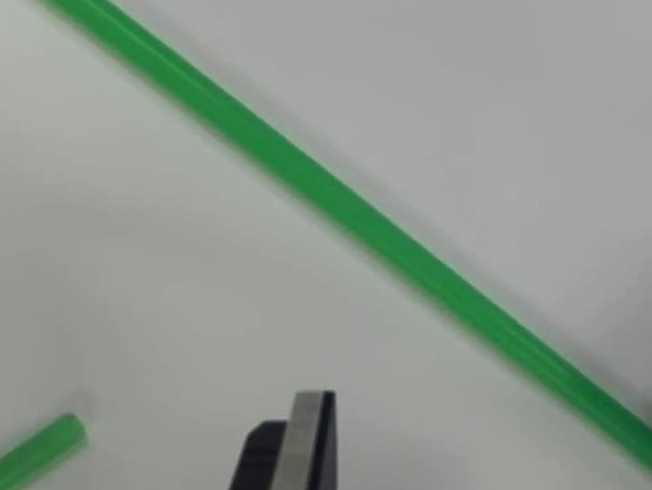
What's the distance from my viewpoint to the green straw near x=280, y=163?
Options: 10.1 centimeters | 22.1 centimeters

22.1 centimeters

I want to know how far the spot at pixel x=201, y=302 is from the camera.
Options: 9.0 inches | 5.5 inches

9.0 inches

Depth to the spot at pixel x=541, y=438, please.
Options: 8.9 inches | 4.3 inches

8.9 inches

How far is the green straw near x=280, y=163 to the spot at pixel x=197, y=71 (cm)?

2.8 centimeters

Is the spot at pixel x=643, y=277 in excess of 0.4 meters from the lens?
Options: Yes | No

No

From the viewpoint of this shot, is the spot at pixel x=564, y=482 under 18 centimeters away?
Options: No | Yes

No

